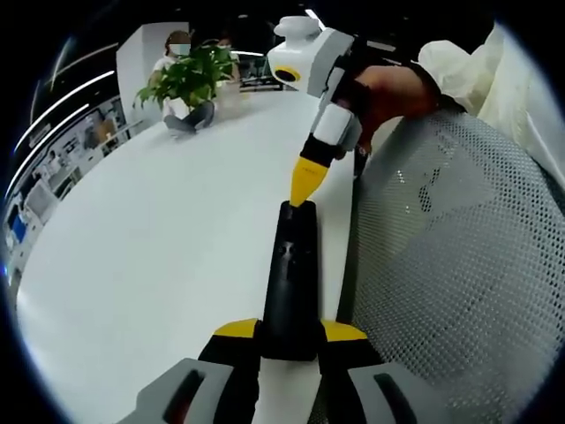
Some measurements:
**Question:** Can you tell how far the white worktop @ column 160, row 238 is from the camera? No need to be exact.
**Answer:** about 18 centimeters

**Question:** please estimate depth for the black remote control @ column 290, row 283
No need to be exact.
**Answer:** about 12 centimeters

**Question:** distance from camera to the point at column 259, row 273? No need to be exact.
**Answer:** about 16 centimeters

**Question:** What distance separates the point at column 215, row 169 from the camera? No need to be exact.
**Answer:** about 28 centimeters

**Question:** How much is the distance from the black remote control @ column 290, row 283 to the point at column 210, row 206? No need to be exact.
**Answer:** about 15 centimeters

